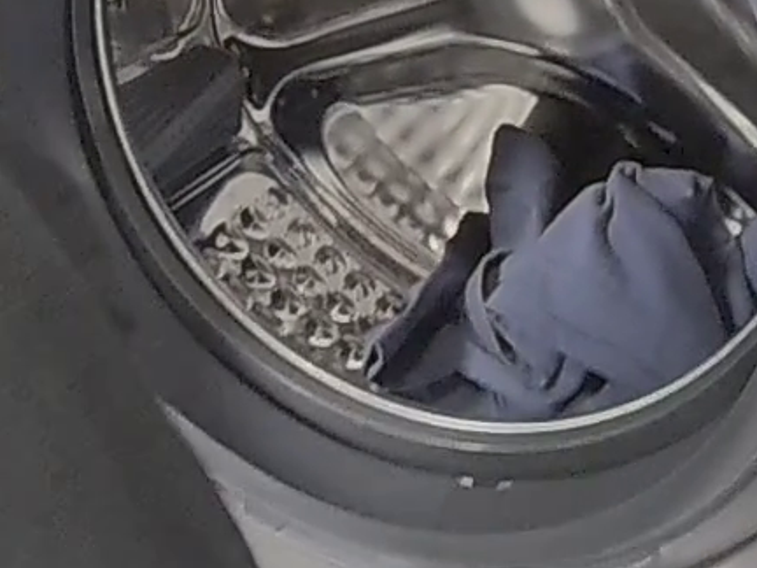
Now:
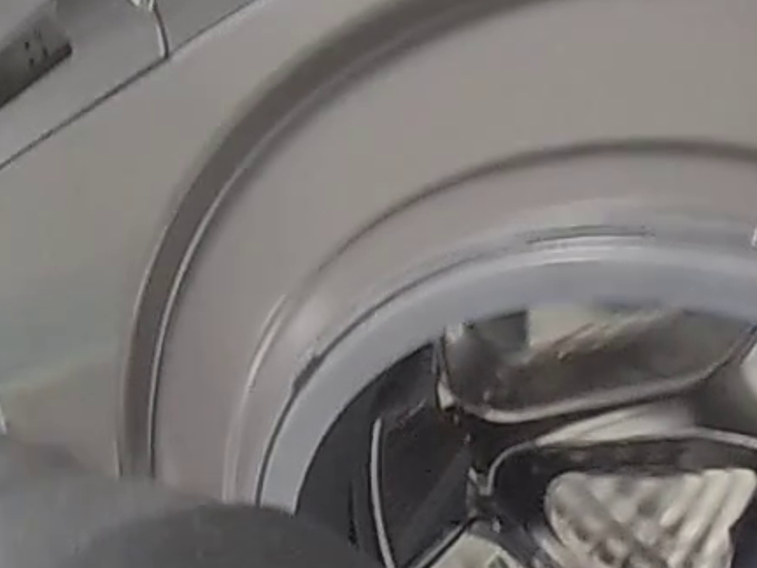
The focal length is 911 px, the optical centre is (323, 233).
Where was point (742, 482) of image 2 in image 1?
[508, 103]
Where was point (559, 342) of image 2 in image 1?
out of view
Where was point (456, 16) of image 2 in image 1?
out of view
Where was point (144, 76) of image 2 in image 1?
out of view
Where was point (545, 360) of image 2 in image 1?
out of view
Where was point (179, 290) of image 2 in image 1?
out of view
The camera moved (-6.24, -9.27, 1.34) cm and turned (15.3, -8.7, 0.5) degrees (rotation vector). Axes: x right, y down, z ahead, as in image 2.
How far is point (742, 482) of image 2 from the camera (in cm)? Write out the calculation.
Same point in image 1: (508, 103)
Lens distortion: too large to triangulate
Estimated depth ≈ 52.9 cm
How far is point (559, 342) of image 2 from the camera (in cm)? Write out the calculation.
Same point in image 1: out of view, so can't triangulate
Estimated depth ≈ 58.6 cm
